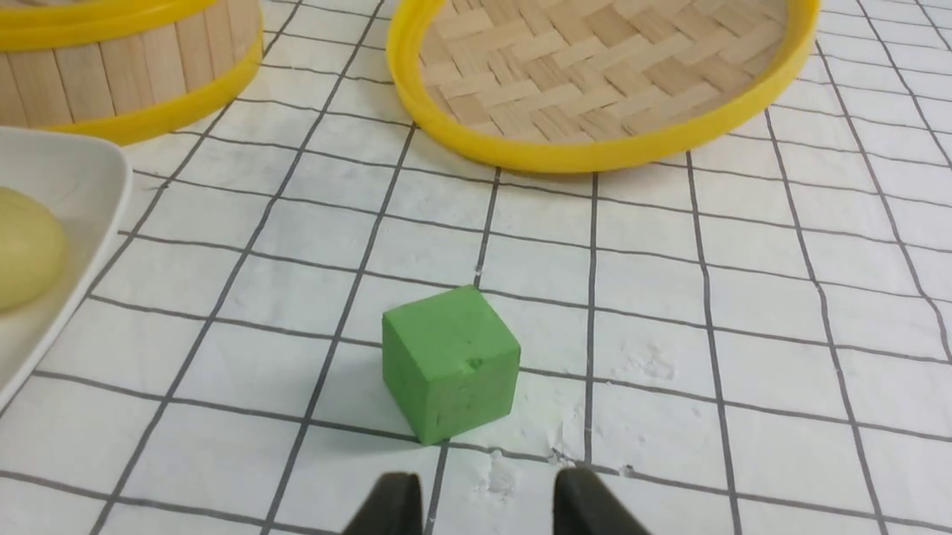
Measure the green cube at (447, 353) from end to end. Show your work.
Actual size ≈ 4.7 cm
Edges: (426, 298), (477, 427)
Size in pixels = √((477 − 426)² + (427 − 298)²) = 139 px
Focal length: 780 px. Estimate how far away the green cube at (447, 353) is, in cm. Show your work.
Distance = focal length × actual size / size in pixels = 780 × 4.7 / 139 = 26.4 cm
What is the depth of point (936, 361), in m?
0.309
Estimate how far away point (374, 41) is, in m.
0.472
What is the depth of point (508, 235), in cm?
34.8
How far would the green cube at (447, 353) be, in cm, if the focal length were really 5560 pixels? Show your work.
Distance = focal length × actual size / size in pixels = 5560 × 4.7 / 139 = 188.0 cm
